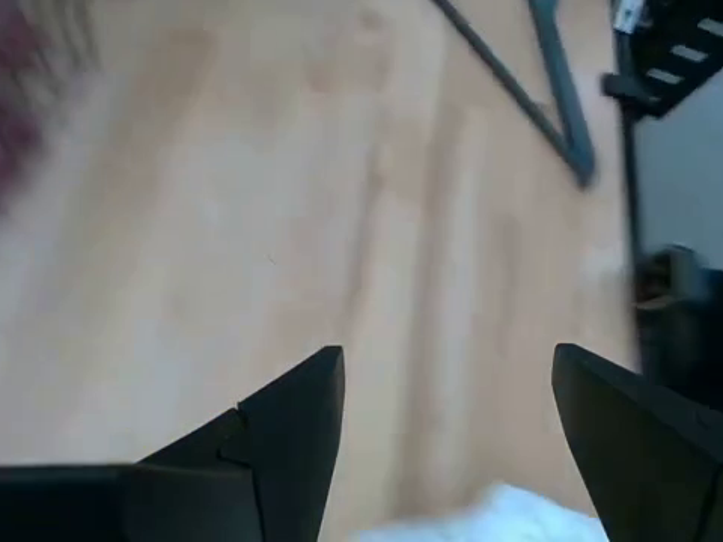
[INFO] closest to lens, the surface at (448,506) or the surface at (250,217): The surface at (448,506)
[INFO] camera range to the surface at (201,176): 35.0 centimetres
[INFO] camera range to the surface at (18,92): 33.0 centimetres
